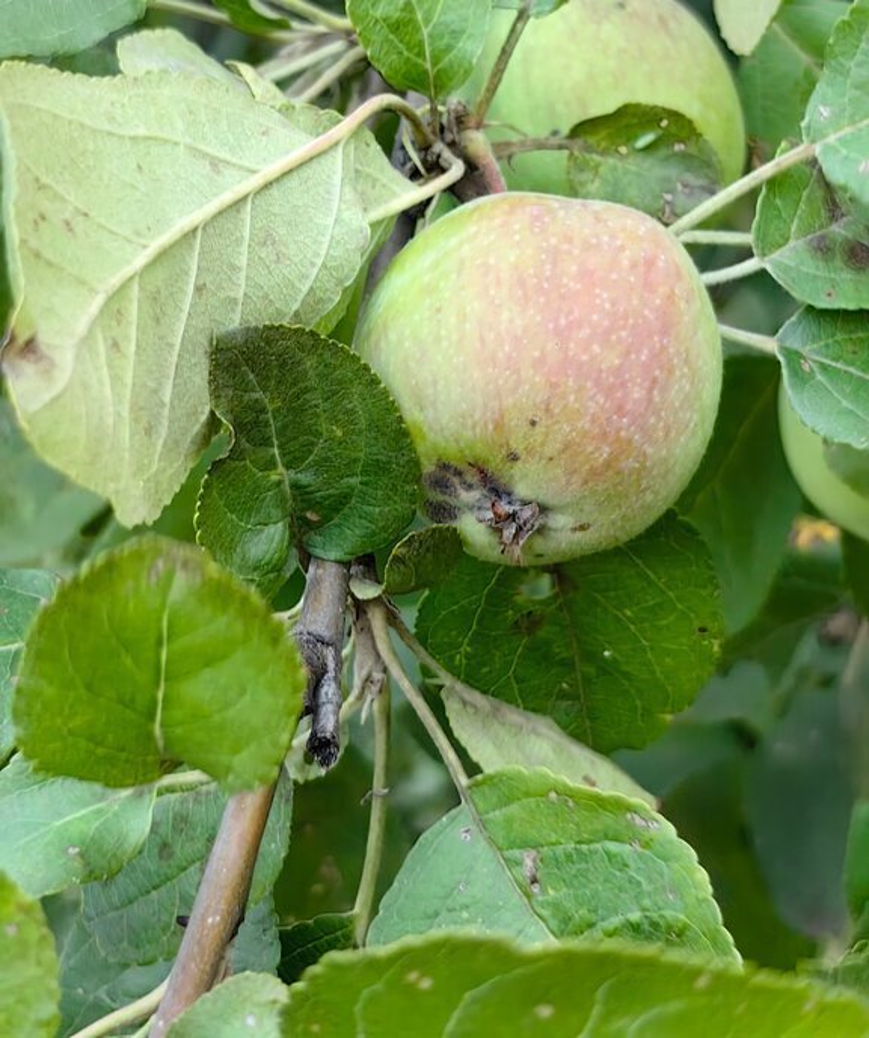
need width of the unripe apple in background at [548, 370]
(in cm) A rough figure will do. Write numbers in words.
Six centimetres
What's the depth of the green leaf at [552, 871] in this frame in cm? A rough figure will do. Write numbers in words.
Thirty-five centimetres
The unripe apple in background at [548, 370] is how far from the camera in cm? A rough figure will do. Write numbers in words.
Thirty-five centimetres
